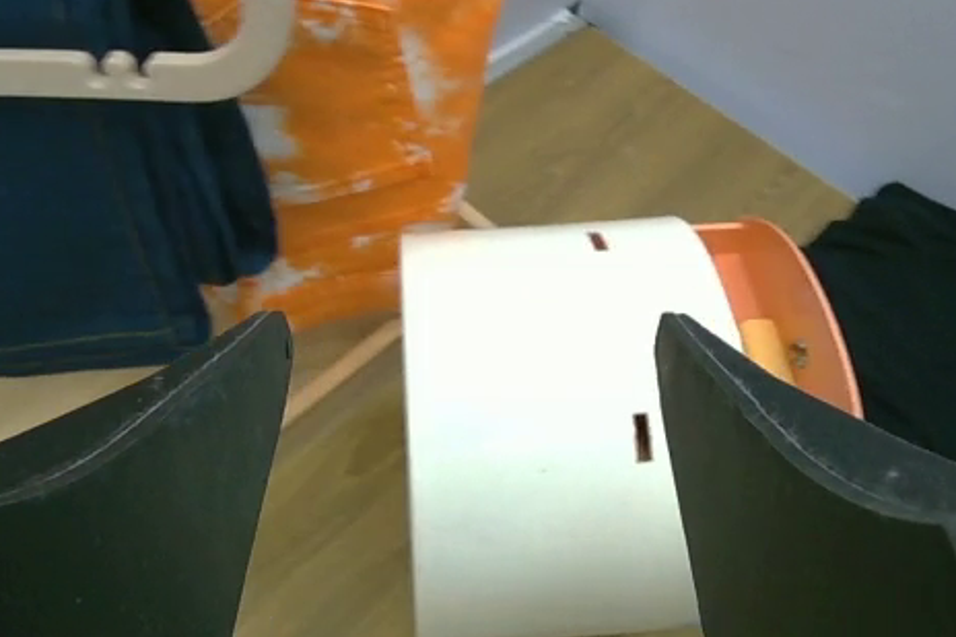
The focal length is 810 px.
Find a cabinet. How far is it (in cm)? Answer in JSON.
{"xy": [542, 489], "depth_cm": 36.6}
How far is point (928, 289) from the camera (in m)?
0.735
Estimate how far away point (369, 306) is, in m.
0.603
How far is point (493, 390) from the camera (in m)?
0.375
